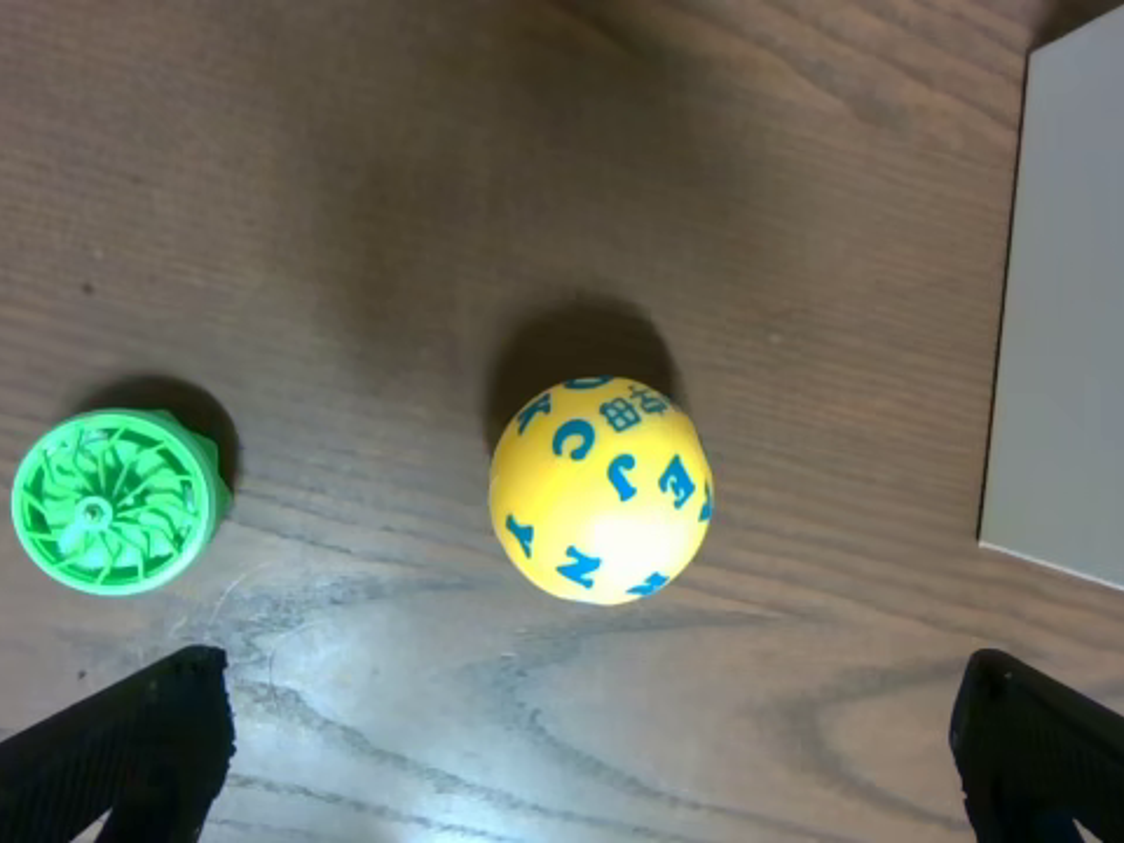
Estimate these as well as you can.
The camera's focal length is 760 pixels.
Q1. Edge to edge, how wide is the yellow ball? Measure in cm. Tell me briefly.
A1. Around 6.1 cm, I'd say.

Q2. Give me the range from the camera to the green ribbed round toy. Measure in cm. Tell me briefly.
A2. 20.4 cm from the camera.

